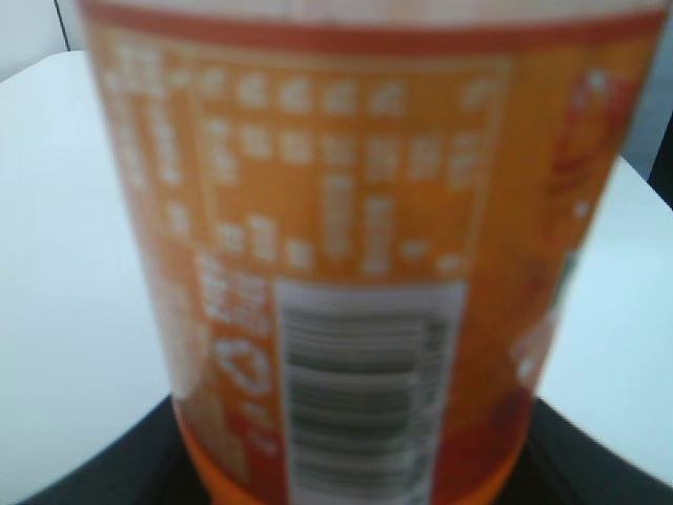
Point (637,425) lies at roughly 19cm from the camera.
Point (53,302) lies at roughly 25cm from the camera.
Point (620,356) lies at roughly 22cm from the camera.
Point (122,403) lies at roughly 20cm from the camera.
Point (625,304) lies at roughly 25cm from the camera.
